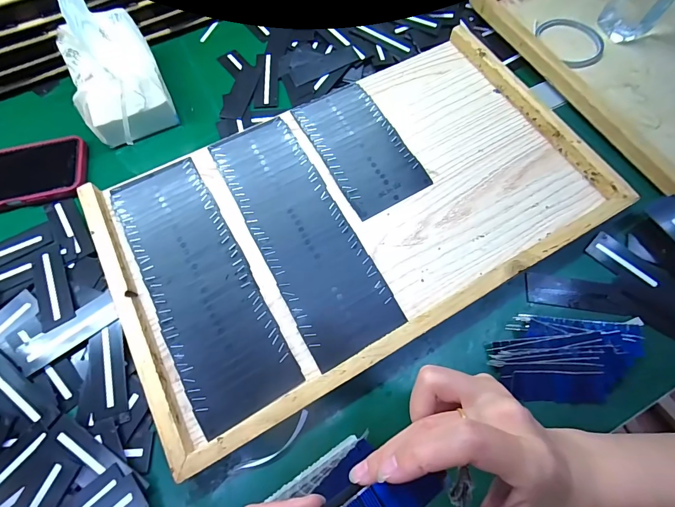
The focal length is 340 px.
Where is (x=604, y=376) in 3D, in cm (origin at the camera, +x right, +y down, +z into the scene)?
(23.0, 10.6, 29.8)

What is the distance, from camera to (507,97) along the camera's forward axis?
0.419 m

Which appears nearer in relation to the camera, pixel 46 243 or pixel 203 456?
pixel 203 456

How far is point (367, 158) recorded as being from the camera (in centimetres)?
38.2

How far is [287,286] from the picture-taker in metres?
0.329

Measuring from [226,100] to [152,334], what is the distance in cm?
30.1

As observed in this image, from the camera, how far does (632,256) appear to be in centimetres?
34.5

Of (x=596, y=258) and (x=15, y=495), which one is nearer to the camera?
(x=15, y=495)

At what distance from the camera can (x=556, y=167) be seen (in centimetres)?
38.6

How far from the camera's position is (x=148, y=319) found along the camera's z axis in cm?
32.7

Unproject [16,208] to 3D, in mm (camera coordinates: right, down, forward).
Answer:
(-357, -51, 383)

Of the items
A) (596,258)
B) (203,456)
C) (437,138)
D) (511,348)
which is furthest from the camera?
(437,138)

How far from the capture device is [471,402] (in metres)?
0.188

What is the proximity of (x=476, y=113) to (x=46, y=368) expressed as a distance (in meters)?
0.516

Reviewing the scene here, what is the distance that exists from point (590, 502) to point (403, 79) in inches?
17.16

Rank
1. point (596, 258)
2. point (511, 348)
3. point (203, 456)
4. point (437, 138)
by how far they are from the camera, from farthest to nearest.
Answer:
point (437, 138), point (596, 258), point (511, 348), point (203, 456)

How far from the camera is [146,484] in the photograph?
27.0 cm

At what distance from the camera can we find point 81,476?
0.269m

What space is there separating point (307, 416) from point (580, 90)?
18.28 inches

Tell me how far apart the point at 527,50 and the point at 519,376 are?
1.302 ft

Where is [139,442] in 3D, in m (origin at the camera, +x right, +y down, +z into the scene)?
(-0.166, 0.158, 0.288)

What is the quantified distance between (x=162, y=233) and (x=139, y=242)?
0.92 inches

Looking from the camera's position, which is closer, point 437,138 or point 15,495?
point 15,495
